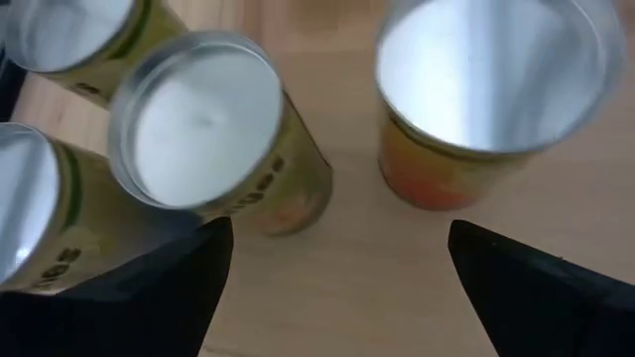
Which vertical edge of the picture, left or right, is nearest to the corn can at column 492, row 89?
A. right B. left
A.
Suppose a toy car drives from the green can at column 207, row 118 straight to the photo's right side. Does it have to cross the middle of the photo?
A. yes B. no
A.
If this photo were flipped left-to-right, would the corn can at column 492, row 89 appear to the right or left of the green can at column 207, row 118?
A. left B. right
A.
